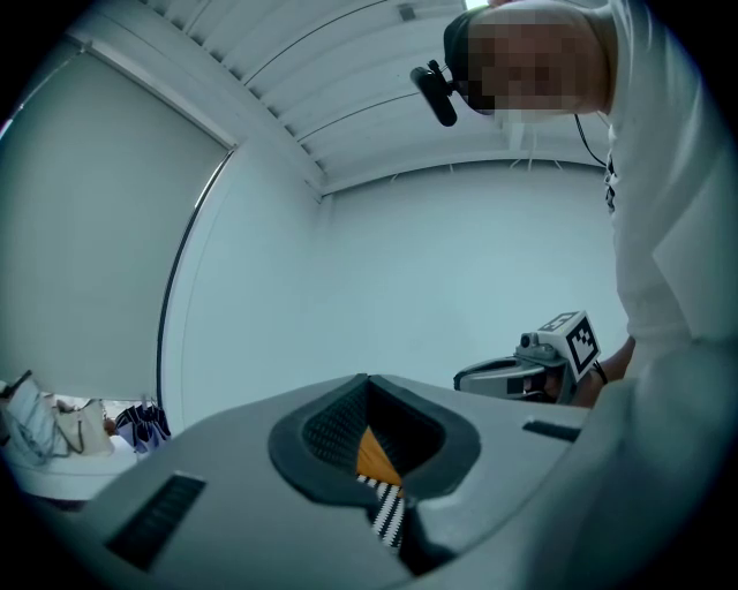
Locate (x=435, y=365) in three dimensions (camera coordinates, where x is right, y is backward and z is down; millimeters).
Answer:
(489, -1179, 532)

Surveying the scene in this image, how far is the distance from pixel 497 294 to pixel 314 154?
2.35 metres

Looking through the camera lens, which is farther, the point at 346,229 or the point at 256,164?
the point at 346,229

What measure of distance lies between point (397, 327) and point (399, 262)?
575 mm

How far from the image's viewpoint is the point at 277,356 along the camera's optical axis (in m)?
1.41

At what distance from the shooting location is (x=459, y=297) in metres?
1.25

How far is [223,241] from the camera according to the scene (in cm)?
101.0

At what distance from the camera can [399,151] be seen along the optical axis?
1574mm

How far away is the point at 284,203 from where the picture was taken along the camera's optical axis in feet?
5.03

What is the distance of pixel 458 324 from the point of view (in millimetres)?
1201

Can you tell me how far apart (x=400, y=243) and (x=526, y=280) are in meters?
1.10

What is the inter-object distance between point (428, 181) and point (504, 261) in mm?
1148

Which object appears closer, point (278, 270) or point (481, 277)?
point (481, 277)

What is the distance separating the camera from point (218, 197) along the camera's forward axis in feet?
3.07

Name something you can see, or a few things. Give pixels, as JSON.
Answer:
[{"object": "sofa", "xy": [373, 458]}, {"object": "blanket", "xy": [390, 514]}]

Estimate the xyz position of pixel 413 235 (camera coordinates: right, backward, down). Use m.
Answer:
(0.412, -1.531, -0.535)

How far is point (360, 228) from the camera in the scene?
1.78m

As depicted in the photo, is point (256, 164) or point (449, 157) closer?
point (256, 164)
